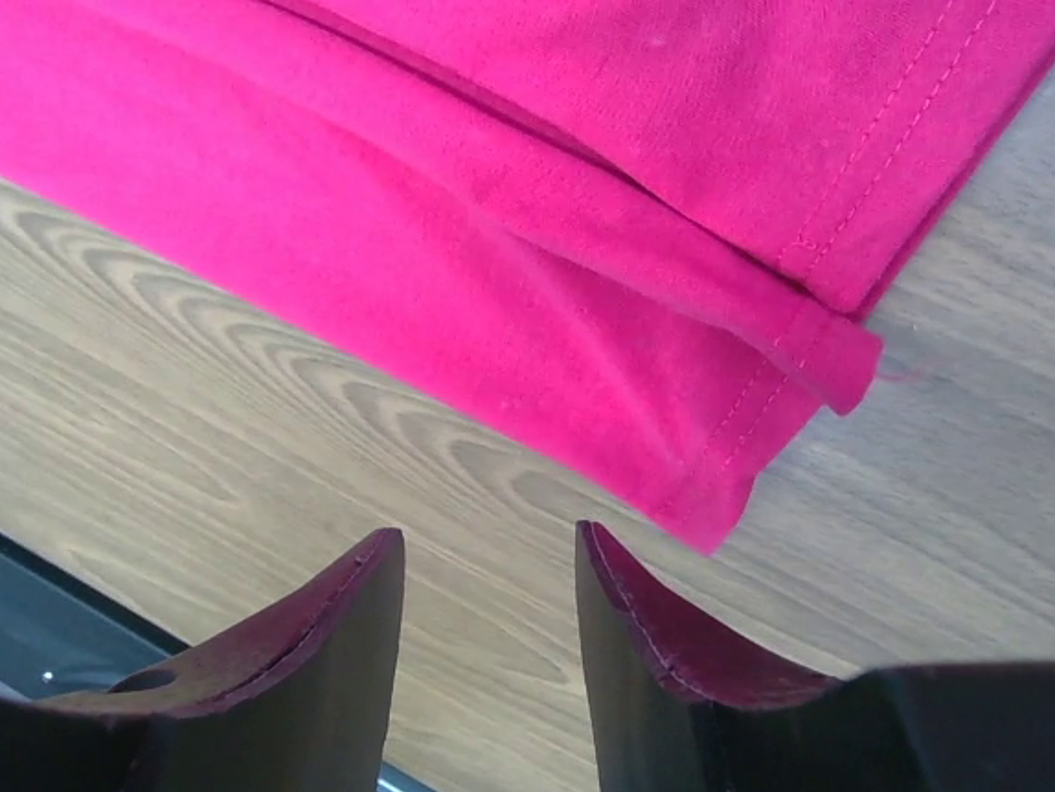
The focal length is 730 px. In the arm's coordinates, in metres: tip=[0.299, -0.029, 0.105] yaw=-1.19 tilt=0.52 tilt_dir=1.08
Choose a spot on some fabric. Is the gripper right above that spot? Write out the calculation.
Fabric: pixel (616, 225)
Spot straight below the gripper: (587, 396)
Error right in the image: about 0.007 m
Error up in the image: about 0.051 m
Image right, in the arm's axes = (cos(yaw), sin(yaw)) = (cos(-1.19), sin(-1.19)) = (0.372, -0.928)
Image up, in the arm's axes = (-sin(yaw), cos(yaw)) = (0.928, 0.372)
Move = error right * image right + error up * image up = 0.007 * (0.372, -0.928) + 0.051 * (0.928, 0.372) = (0.050, 0.012) m
Goal = tip + move = (0.299, -0.029) + (0.050, 0.012) = (0.349, -0.017) m
Distance to move = sqrt(0.050^2 + 0.012^2) = 0.051 m
Lined up (within 0.02 m)? 0.051 >= 0.02, so no
